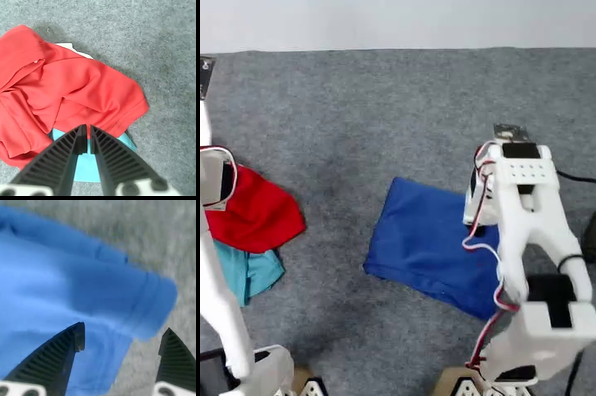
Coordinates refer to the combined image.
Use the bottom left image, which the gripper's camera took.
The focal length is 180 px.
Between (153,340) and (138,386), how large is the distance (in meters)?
0.066

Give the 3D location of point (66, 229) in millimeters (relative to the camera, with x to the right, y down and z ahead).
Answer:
(-22, -47, 126)

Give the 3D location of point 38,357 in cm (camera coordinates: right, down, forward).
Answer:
(-3.0, 3.0, 9.4)

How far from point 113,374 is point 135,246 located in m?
0.132

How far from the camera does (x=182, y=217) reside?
4.84 inches

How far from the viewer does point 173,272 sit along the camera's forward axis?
0.141 metres

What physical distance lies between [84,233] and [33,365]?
0.291ft

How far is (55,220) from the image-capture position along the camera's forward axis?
0.408 feet

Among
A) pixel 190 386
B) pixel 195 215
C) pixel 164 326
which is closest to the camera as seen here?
pixel 190 386

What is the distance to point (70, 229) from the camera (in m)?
0.126

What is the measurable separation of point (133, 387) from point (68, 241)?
0.171m

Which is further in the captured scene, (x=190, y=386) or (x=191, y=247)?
(x=191, y=247)

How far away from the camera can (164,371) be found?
8.8 cm

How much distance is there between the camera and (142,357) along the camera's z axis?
18.5 cm

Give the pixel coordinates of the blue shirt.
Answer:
(43,294)

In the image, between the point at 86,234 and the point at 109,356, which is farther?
the point at 109,356

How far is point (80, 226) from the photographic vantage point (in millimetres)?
126

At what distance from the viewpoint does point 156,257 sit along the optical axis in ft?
0.446
